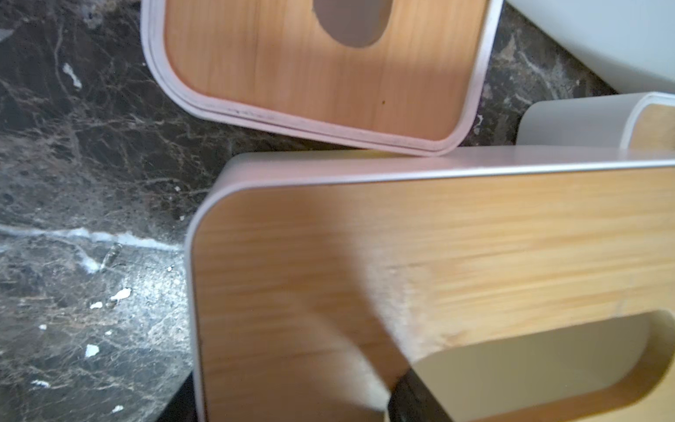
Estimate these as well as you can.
Prompt: The spot at pixel (172, 6) and the spot at pixel (451, 70): which of them is farther from the lens?
Response: spot at pixel (451, 70)

Prompt: Please report how much more distance separates the camera from the spot at pixel (11, 297) than from the spot at pixel (182, 26). [millimeters] A rough figure will do.
Response: 37

Prompt: Which one is deeper in the image, the spot at pixel (446, 2) or the spot at pixel (72, 410)?
Response: spot at pixel (72, 410)

Prompt: Find the depth of the spot at pixel (402, 130). [millimeters] A rough figure will do.
Response: 116

Prompt: Please compute the straight-line distance between the spot at pixel (402, 130) and the spot at pixel (172, 6). [millimeters] A rough figure will do.
Response: 84

Prompt: For the log: distance between the spot at pixel (446, 2) and the spot at pixel (451, 70), in millimeters? A rough figure will do.
Response: 22

Prompt: How far is it from the spot at pixel (11, 297) over to the spot at pixel (72, 410), in millimeters? A rough figure will do.
Response: 64

